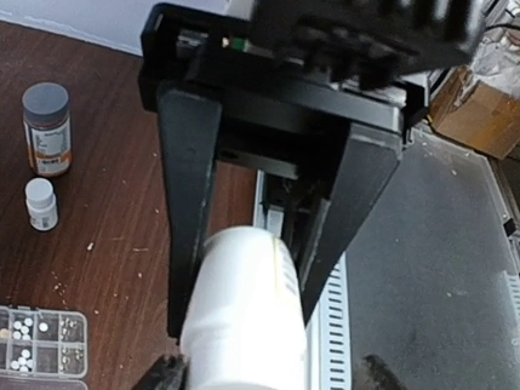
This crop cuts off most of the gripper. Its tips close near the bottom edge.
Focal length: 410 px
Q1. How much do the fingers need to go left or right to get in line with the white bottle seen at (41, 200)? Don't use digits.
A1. twenty-three centimetres to the left

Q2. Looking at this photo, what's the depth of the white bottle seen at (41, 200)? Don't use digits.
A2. thirty-seven centimetres

